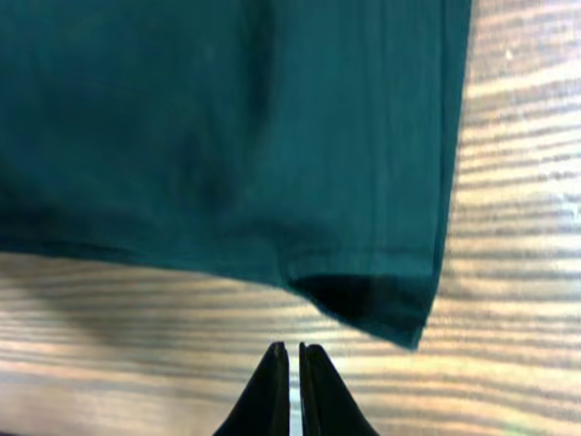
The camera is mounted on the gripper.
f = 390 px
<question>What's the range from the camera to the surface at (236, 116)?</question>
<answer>12.9 cm</answer>
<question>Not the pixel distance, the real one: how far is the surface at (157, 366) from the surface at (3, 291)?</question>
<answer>11.0 cm</answer>
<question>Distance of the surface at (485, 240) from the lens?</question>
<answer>12.2 cm</answer>
